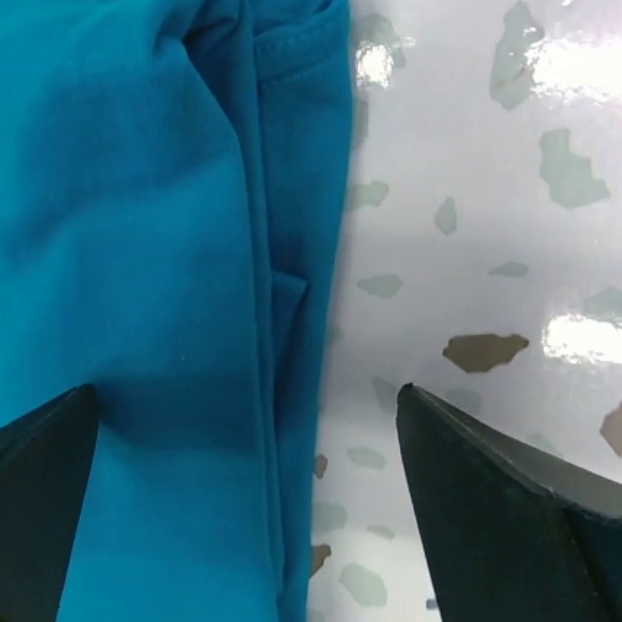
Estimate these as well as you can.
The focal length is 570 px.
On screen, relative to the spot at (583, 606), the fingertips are higher.
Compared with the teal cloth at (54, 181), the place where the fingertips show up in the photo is lower.
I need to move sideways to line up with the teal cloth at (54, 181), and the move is 0.044 meters left.
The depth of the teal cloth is 0.133 meters.
